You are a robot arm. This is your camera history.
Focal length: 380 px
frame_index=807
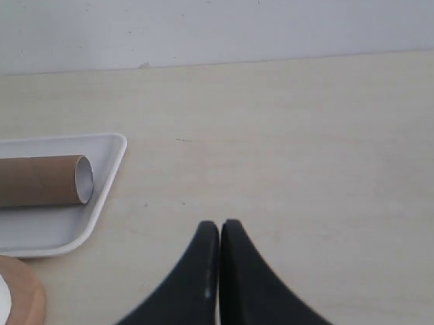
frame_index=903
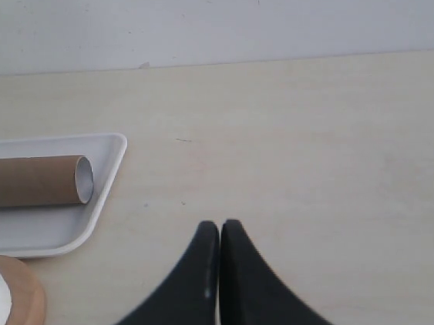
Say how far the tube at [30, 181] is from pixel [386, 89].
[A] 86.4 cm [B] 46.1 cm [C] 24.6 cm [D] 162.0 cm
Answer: [B] 46.1 cm
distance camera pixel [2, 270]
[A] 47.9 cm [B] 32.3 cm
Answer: [B] 32.3 cm
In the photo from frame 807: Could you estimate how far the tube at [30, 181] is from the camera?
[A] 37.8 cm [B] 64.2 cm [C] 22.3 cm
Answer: [A] 37.8 cm
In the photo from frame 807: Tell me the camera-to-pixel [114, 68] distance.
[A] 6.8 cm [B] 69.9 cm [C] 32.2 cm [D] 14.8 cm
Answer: [B] 69.9 cm
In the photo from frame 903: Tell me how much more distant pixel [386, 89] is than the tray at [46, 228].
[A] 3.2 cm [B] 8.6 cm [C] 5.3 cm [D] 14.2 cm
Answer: [D] 14.2 cm
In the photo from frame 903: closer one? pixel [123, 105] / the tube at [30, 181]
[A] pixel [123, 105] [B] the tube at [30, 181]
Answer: [B] the tube at [30, 181]
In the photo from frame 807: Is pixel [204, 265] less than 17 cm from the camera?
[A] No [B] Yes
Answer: [B] Yes
